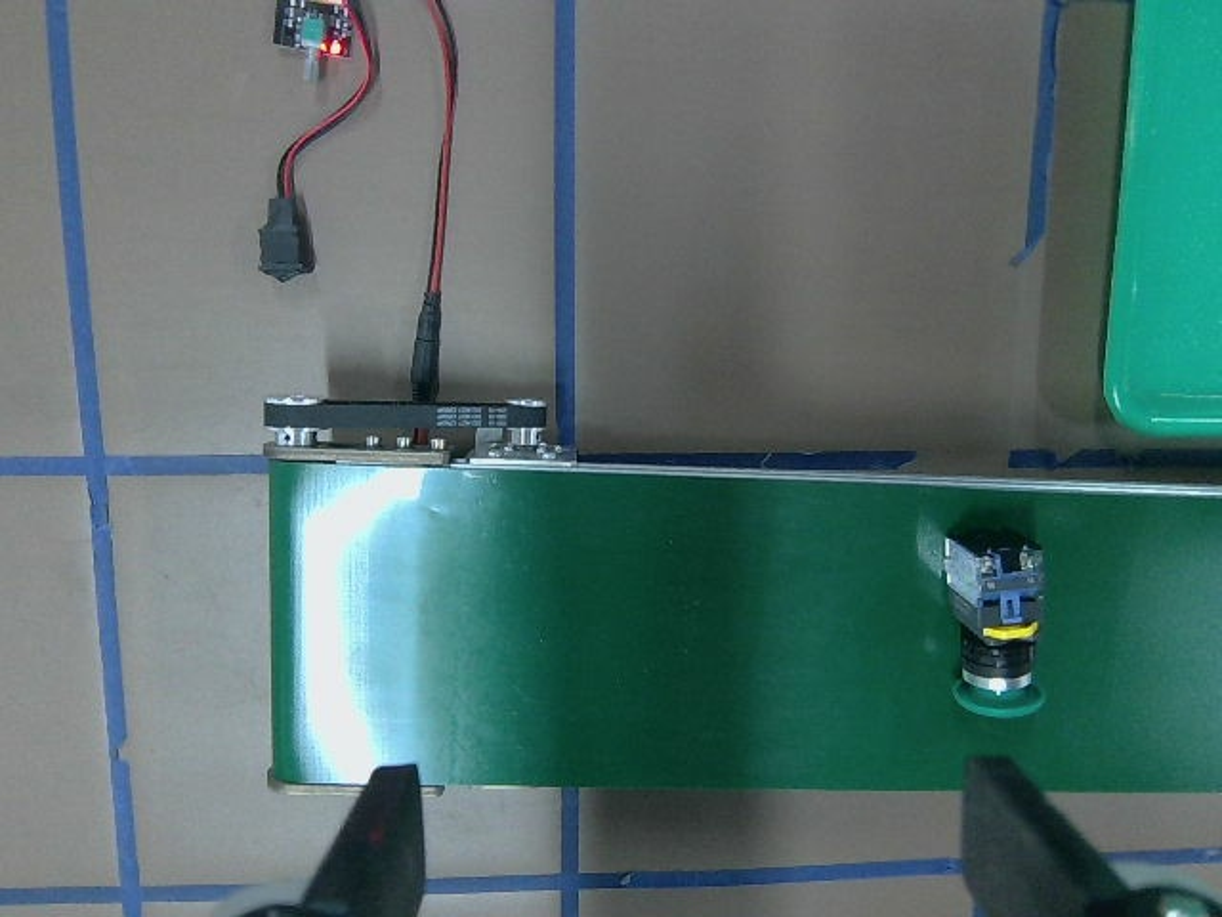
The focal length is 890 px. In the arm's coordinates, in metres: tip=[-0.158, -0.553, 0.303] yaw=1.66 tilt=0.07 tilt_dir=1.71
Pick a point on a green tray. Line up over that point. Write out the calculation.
Green tray: pixel (1165, 325)
Going straight down, the gripper lands at: (611, 533)
Gap right in the picture ≈ 0.299 m
Gap up in the picture ≈ 0.090 m
Picture right, in the arm's axes = (cos(yaw), sin(yaw)) = (cos(1.66), sin(1.66)) = (-0.089, 0.996)
Picture up, in the arm's axes = (-sin(yaw), cos(yaw)) = (-0.996, -0.089)
Move = gap right × picture right + gap up × picture up = 0.299 × (-0.089, 0.996) + 0.090 × (-0.996, -0.089) = (-0.116, 0.290) m
Goal = tip + move = (-0.158, -0.553) + (-0.116, 0.290) = (-0.274, -0.263) m
Distance to move = √((-0.116)² + 0.290²) = 0.312 m
Lined up before moving (within 0.02 m)? 0.312 ≥ 0.02, so no
